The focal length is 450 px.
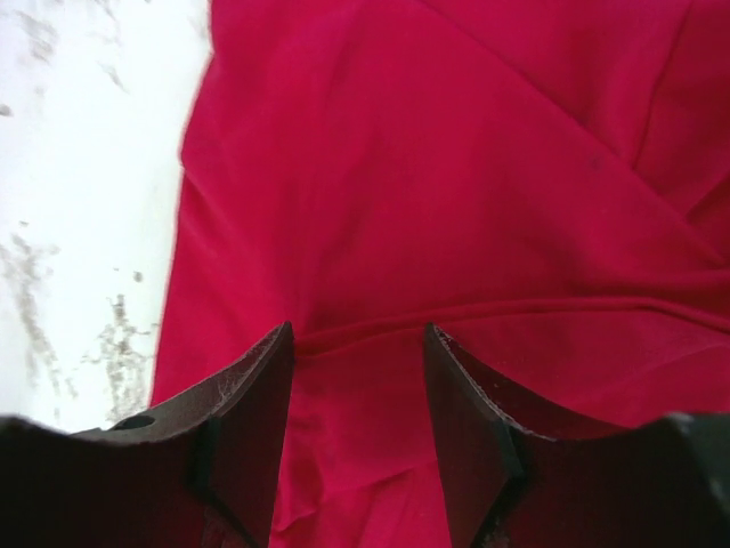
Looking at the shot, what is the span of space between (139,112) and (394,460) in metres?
0.19

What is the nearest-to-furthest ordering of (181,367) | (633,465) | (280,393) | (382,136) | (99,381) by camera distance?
(633,465) → (280,393) → (382,136) → (181,367) → (99,381)

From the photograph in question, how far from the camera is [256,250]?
0.18 m

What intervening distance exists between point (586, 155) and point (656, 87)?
0.03m

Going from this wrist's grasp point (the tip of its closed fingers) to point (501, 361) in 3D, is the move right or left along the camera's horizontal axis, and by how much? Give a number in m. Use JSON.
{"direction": "right", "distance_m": 0.051}

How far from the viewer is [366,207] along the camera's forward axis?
0.17m

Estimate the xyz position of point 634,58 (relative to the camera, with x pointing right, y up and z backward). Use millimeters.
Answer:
(90, 71, -146)

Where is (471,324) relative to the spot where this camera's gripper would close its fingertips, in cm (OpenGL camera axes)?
(4.1, 0.3, -1.1)

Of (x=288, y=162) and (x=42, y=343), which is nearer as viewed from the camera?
(x=288, y=162)

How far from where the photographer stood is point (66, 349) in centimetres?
22.2

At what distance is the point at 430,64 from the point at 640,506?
0.528 ft

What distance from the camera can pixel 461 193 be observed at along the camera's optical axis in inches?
6.41

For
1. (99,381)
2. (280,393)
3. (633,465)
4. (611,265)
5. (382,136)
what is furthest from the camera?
(99,381)

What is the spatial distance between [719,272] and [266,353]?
0.14 meters

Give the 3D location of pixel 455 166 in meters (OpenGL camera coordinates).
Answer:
(0.034, 0.040, -0.164)

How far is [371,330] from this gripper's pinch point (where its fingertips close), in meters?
0.02

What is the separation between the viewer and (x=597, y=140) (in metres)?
0.15

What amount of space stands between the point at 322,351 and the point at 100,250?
0.418 feet

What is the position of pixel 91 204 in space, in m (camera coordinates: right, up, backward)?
(-0.133, 0.034, -0.217)

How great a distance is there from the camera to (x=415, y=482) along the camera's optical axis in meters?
0.16

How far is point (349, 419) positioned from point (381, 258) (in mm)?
61

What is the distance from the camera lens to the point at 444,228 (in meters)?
0.16

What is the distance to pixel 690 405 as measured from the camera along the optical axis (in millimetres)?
144

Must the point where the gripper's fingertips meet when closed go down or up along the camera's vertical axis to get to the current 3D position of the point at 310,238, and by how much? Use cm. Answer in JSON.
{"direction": "up", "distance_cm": 3.5}

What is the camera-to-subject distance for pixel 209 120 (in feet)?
0.61

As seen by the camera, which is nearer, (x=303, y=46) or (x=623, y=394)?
(x=623, y=394)

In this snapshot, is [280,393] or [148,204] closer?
[280,393]
